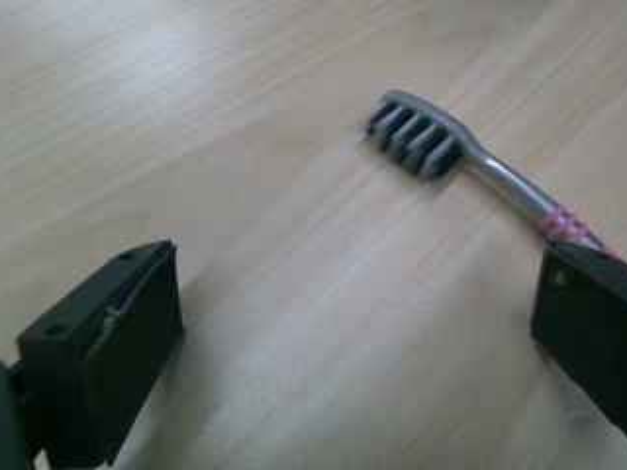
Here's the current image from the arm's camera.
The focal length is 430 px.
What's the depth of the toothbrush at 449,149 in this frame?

11.6cm from the camera.

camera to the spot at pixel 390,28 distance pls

Approximately 15.3cm.

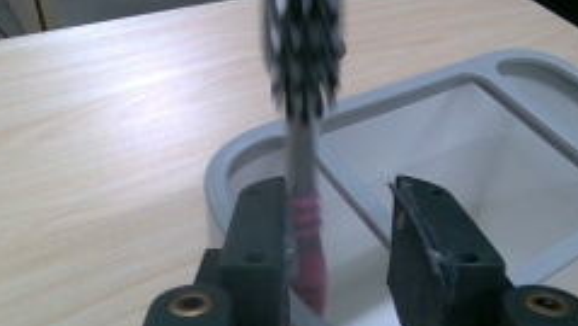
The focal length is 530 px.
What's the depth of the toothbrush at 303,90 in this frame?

9.0cm from the camera.

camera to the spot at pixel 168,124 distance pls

Approximately 32.1cm.

